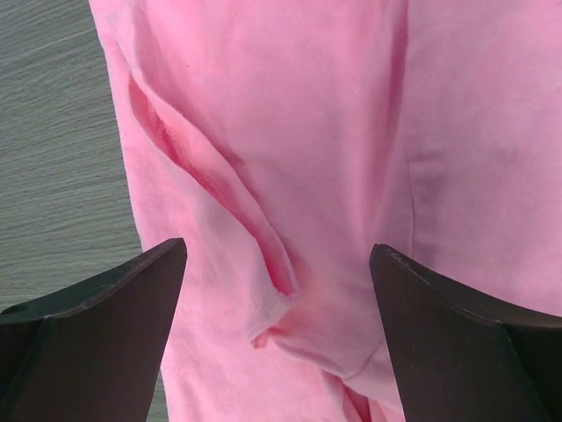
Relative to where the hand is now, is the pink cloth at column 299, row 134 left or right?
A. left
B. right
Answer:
B
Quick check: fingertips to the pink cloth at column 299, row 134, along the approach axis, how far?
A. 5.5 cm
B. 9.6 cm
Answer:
A
